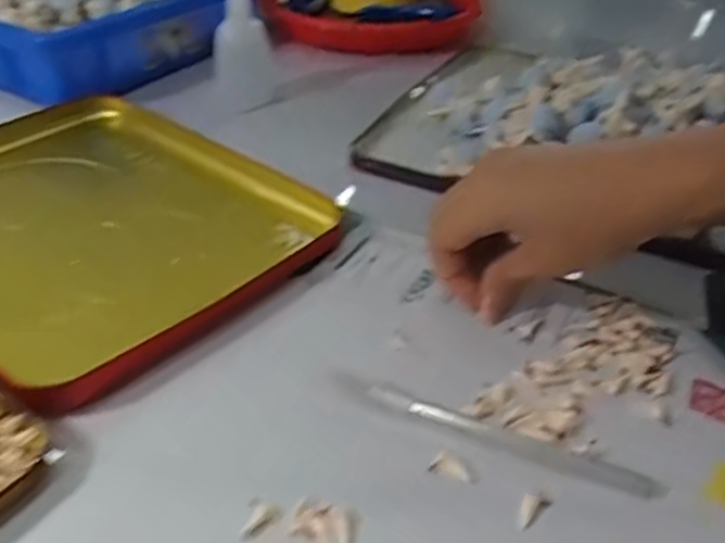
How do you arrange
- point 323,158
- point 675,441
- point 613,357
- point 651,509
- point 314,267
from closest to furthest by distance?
point 651,509
point 675,441
point 613,357
point 314,267
point 323,158

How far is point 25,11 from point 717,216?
53.7cm

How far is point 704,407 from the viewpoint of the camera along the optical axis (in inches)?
12.53

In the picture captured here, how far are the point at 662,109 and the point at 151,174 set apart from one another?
1.039 feet

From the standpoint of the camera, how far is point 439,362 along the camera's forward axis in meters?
0.336

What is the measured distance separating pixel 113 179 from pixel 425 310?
0.222m

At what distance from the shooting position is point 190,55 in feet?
2.023

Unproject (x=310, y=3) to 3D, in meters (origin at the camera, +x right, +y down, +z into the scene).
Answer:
(-0.053, -0.275, 0.735)

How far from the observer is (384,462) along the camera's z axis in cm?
28.7

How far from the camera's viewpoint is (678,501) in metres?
0.276

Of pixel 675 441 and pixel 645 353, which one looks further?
pixel 645 353

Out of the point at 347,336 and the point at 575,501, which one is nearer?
the point at 575,501

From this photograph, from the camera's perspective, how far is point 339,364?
33.1cm

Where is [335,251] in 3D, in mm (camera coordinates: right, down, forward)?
(-15, -11, 399)

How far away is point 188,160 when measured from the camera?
457 millimetres

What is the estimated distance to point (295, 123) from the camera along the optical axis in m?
0.622

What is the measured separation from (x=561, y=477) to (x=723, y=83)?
27.5 cm

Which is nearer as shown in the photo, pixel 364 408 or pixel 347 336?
pixel 364 408

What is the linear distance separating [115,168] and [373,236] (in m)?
0.175

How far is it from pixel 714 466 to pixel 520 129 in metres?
0.243

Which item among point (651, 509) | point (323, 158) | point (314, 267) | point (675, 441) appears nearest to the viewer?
point (651, 509)

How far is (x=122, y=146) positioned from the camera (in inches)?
18.91

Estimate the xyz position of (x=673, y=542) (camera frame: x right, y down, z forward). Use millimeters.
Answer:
(114, 99, 261)
